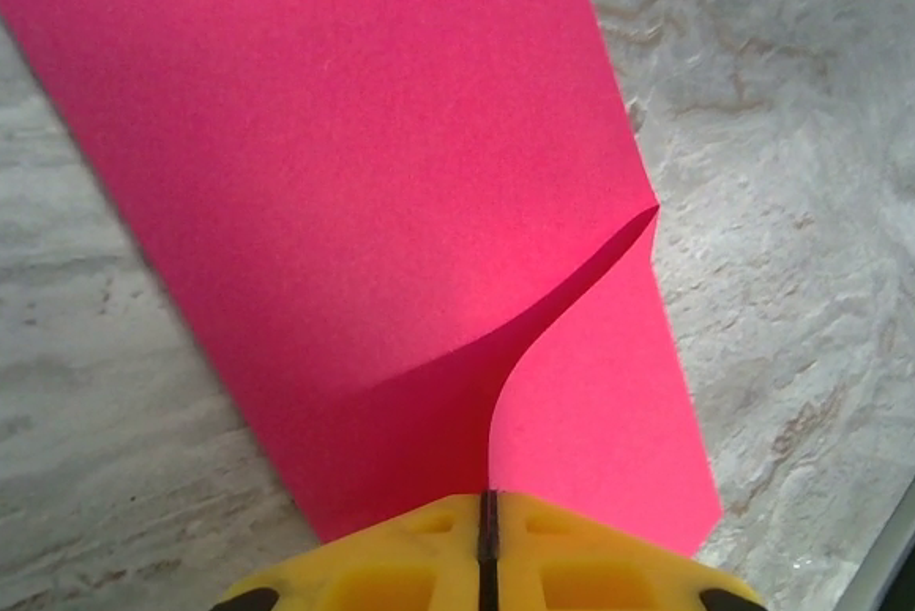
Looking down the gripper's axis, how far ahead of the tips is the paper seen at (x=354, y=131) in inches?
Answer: 1 inch.
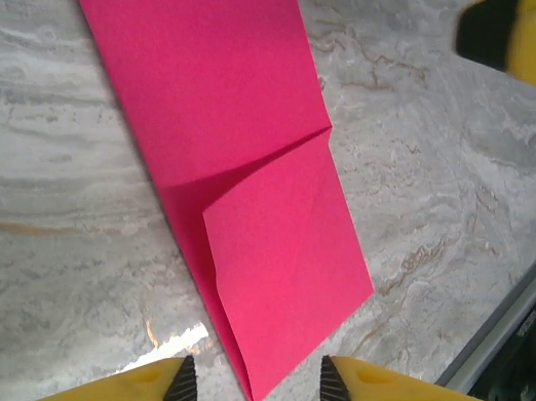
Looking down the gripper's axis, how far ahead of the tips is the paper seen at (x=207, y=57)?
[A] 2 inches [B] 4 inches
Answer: [B]
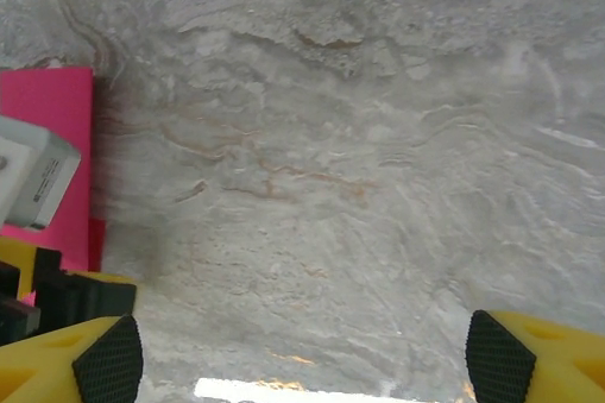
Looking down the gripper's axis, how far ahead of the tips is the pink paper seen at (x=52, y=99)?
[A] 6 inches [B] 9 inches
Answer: [B]
